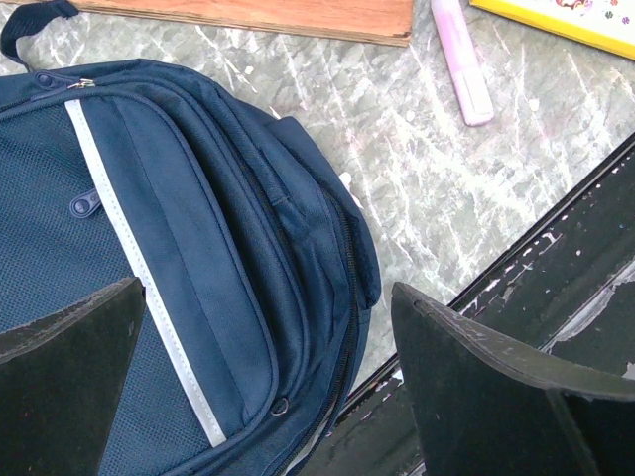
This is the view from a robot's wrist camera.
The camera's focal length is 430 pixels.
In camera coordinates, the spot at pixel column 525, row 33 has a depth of 39 centimeters.
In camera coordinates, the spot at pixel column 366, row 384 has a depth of 33 centimeters.
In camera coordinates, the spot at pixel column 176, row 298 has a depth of 25 centimeters.
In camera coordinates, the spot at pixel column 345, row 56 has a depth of 37 centimeters.
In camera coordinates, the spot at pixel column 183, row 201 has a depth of 25 centimeters.
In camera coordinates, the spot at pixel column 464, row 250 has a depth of 35 centimeters.
